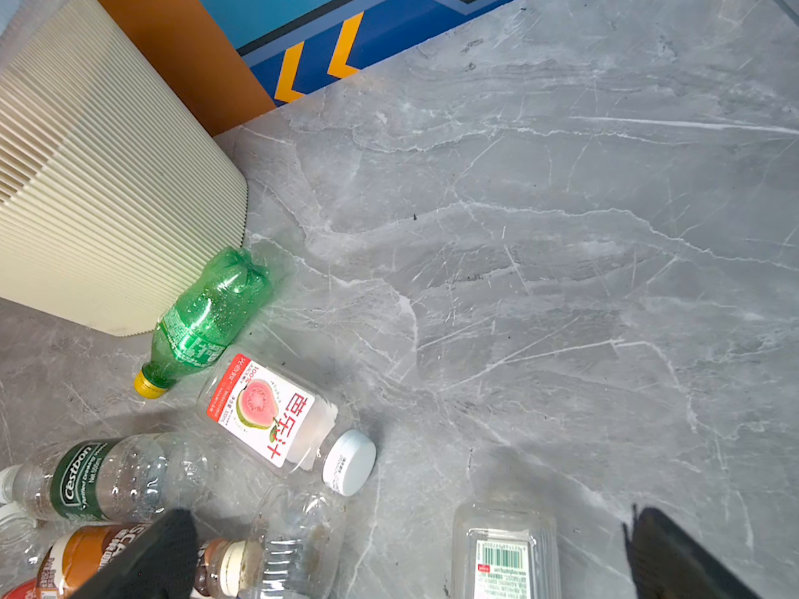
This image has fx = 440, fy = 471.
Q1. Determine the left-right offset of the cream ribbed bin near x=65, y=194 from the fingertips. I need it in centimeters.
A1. 26 left

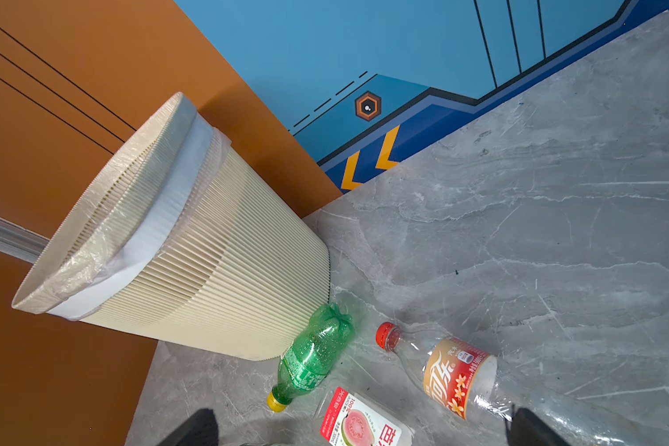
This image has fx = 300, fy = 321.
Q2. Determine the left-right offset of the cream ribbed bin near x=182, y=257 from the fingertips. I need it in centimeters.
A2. 18 left

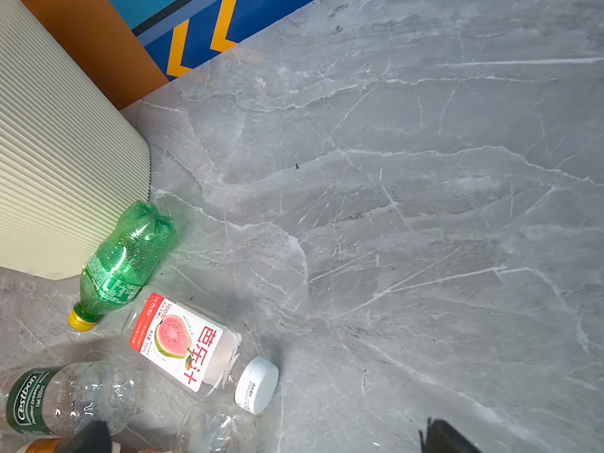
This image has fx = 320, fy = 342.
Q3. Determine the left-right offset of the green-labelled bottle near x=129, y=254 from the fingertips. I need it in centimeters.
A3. 14 left

